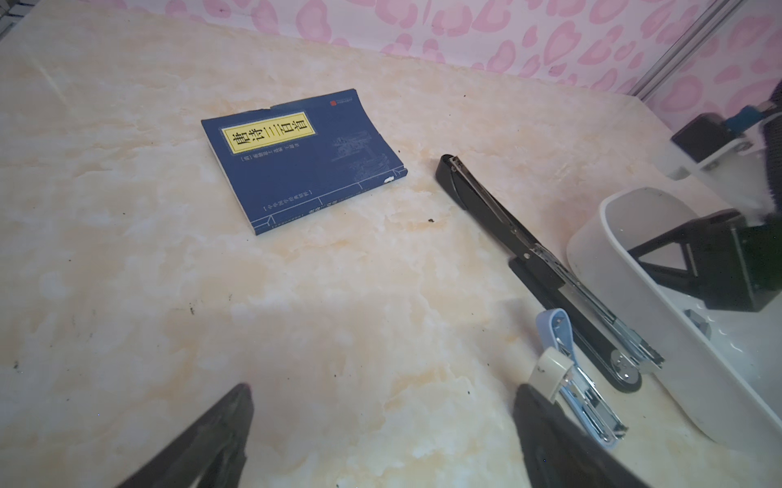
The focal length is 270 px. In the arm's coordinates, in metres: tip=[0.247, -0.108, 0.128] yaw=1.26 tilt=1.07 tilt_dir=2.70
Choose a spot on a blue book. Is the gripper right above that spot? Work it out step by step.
Blue book: at (305, 153)
Where the gripper would land: (337, 422)
Gap right in the picture ~ -0.054 m
Gap up in the picture ~ 0.234 m
Picture right, in the arm's axes = (cos(yaw), sin(yaw)) = (cos(1.26), sin(1.26)) = (0.306, 0.952)
Picture up, in the arm's axes = (-sin(yaw), cos(yaw)) = (-0.952, 0.306)
Move = gap right * picture right + gap up * picture up = -0.054 * (0.306, 0.952) + 0.234 * (-0.952, 0.306) = (-0.239, 0.020) m
Goal = tip + move = (0.247, -0.108) + (-0.239, 0.020) = (0.008, -0.088) m
Distance to move = sqrt((-0.239)**2 + 0.020**2) = 0.240 m
Lined up (within 0.02 m)? 0.240 >= 0.02, so no
